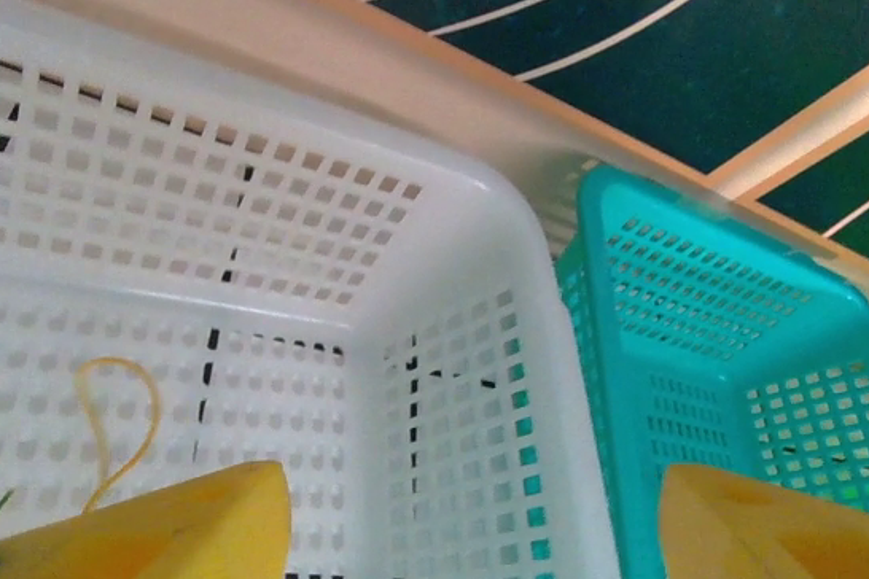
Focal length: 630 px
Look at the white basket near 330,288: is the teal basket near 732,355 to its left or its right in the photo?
Right

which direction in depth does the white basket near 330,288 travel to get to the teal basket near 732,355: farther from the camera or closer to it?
Farther

